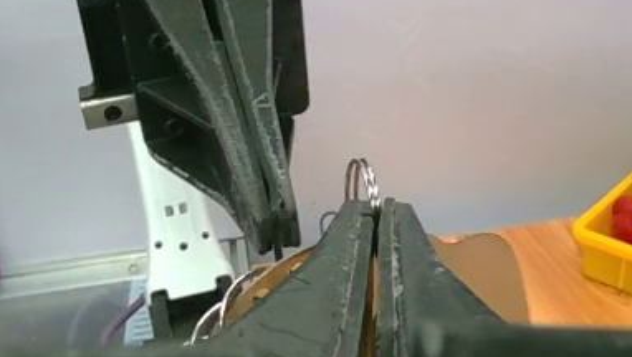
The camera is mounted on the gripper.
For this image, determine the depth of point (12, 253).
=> 83 centimetres.
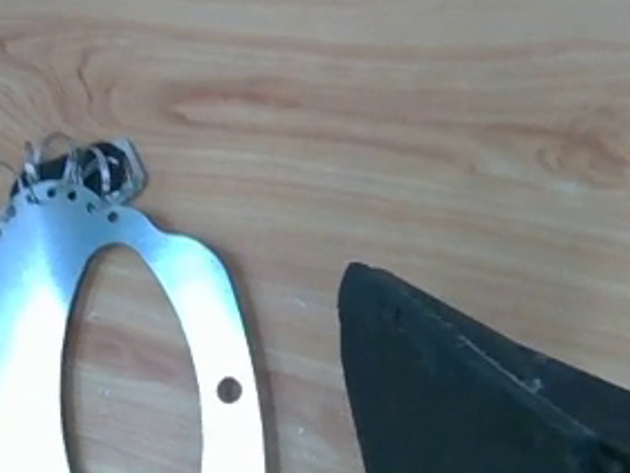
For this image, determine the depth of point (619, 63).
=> 32 centimetres.
